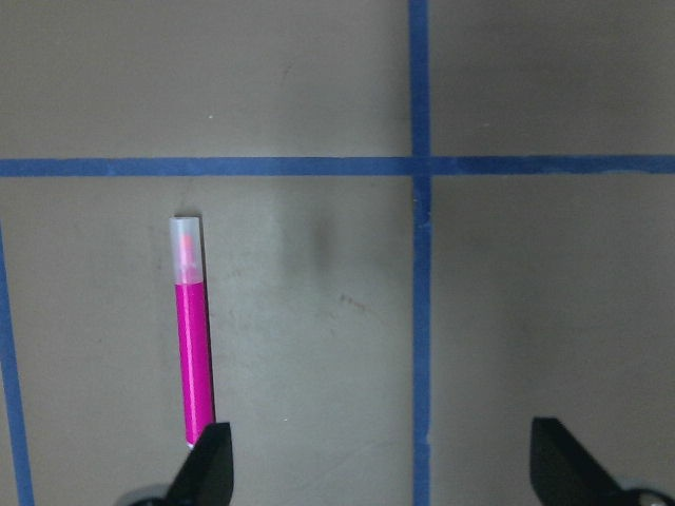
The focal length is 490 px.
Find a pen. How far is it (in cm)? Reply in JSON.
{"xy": [186, 236], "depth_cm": 26.6}
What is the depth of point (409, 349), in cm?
27.7
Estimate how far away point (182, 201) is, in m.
0.27
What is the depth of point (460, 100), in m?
0.26
